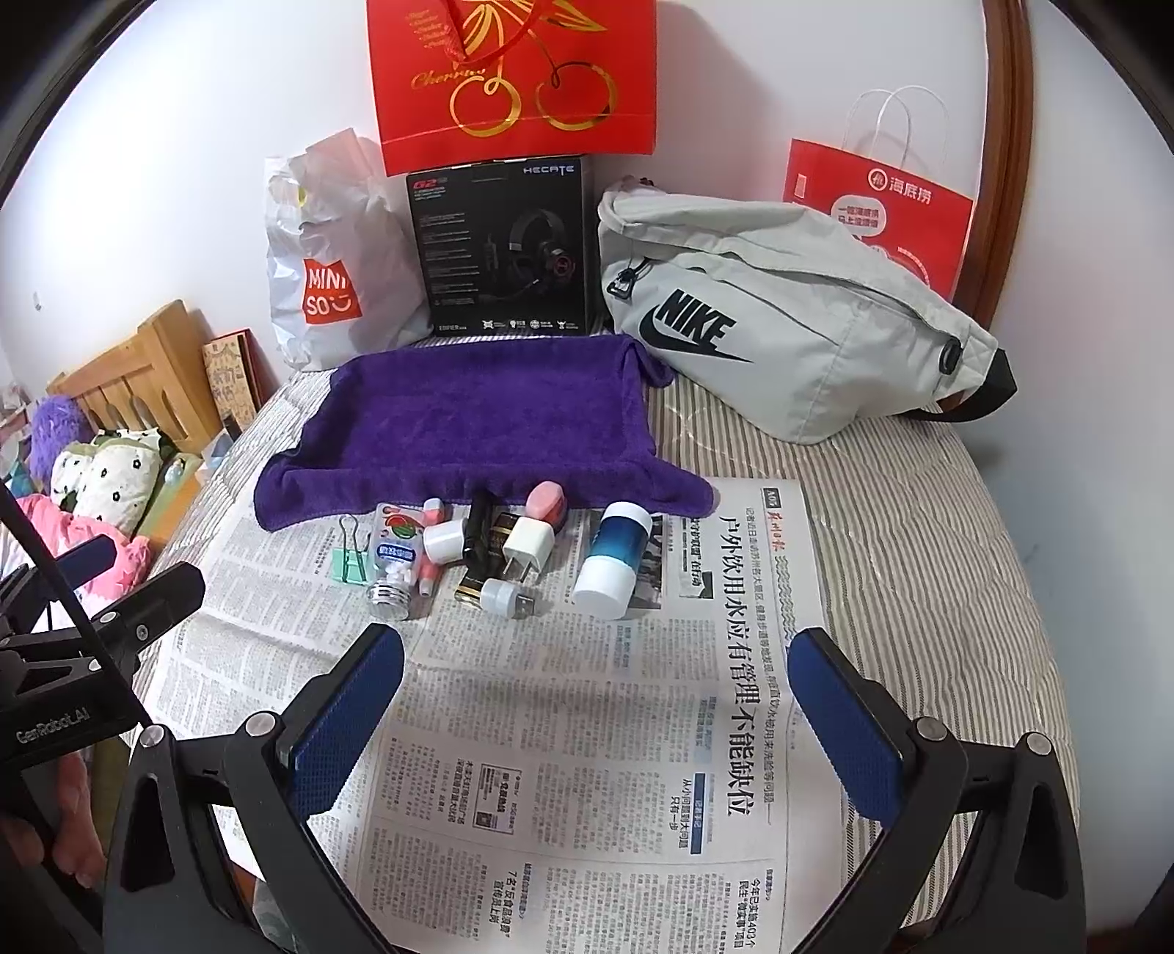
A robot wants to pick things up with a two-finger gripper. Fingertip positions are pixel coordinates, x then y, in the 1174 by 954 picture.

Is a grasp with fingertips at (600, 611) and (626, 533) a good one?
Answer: No

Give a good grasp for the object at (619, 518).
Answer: [[577, 556], [655, 576]]

